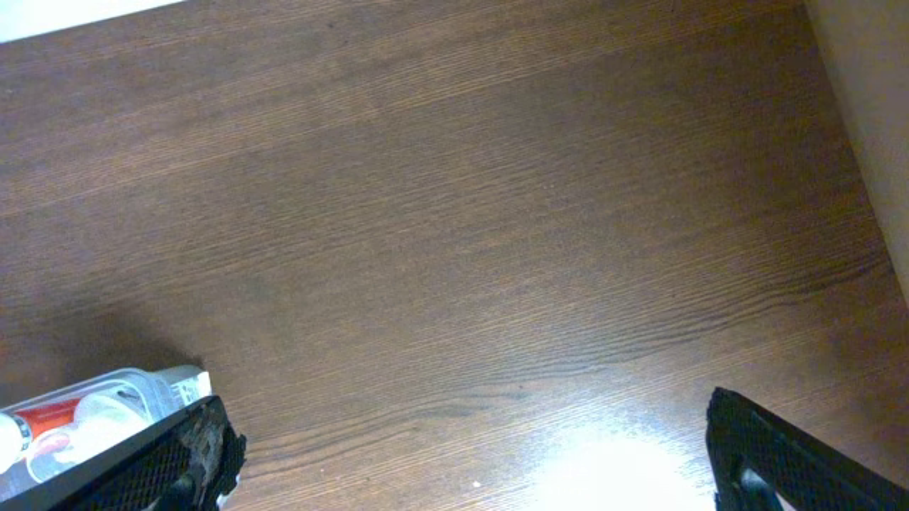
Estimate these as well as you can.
The container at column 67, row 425 sits 0.269 m from the camera.
In the camera picture, the vertical way to aim at the container is down.
Lining my fingers up with the container takes a sideways move of 0.227 m left.
